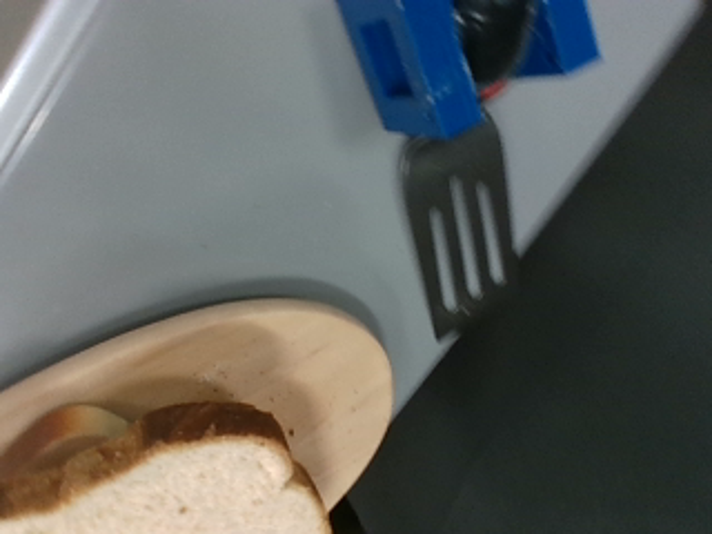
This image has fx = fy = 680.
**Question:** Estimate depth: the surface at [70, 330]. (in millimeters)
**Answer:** roughly 200 mm

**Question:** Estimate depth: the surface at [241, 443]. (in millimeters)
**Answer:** roughly 170 mm

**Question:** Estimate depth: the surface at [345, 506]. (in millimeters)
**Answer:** roughly 279 mm

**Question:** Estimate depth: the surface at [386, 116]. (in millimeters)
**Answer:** roughly 200 mm

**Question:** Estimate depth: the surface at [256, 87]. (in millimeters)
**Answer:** roughly 192 mm

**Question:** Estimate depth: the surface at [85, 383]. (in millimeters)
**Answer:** roughly 192 mm

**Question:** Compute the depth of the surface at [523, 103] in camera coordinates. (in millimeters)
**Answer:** roughly 239 mm

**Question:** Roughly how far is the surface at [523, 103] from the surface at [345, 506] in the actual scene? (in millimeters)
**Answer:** roughly 172 mm

